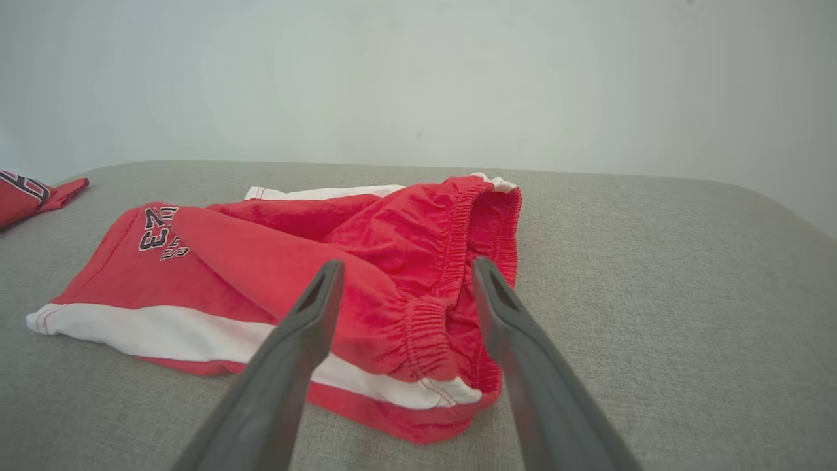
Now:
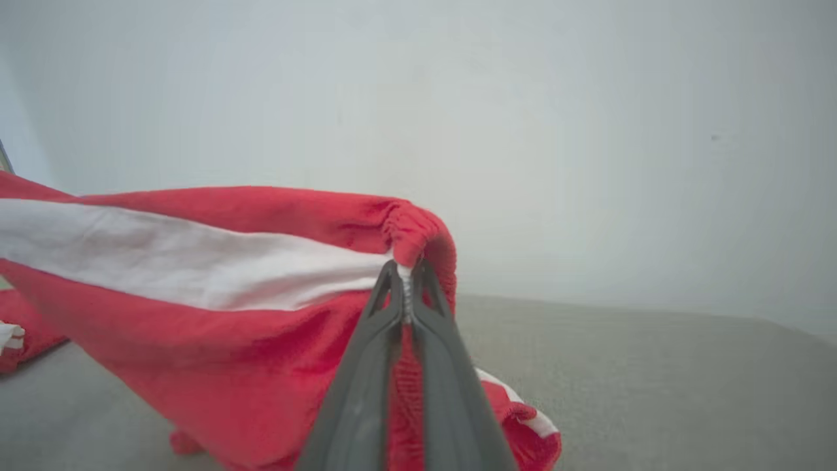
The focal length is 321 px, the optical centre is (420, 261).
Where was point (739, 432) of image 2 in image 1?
[686, 251]
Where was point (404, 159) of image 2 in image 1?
[374, 33]
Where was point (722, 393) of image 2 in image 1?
[674, 227]
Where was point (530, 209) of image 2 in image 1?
[507, 89]
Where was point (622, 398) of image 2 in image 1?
[588, 231]
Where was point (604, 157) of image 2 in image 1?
[583, 28]
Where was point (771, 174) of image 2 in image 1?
[739, 50]
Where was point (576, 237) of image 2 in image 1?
[551, 120]
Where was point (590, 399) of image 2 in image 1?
[560, 232]
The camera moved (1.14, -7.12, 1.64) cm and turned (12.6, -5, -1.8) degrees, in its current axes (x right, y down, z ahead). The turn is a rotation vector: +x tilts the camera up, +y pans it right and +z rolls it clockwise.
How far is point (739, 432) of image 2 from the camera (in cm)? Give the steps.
Same point in image 1: (686, 251)
Lens distortion: too large to triangulate
Depth by eye ≈ 22.3 cm
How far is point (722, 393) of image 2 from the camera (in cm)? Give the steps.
Same point in image 1: (674, 227)
Lens distortion: too large to triangulate
Depth by eye ≈ 25.6 cm
